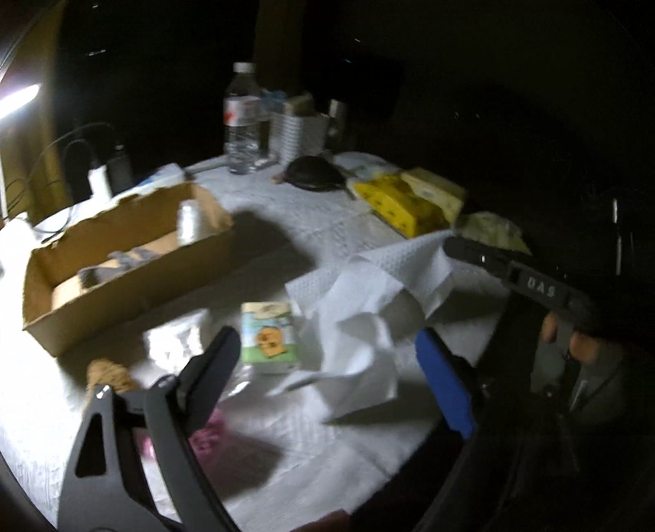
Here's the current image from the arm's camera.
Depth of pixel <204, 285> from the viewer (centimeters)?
approx. 26 cm
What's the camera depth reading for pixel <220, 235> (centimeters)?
approx. 23 cm
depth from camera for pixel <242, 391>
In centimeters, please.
approx. 19 cm
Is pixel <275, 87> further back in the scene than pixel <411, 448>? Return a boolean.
true
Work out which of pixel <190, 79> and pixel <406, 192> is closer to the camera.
pixel <406, 192>
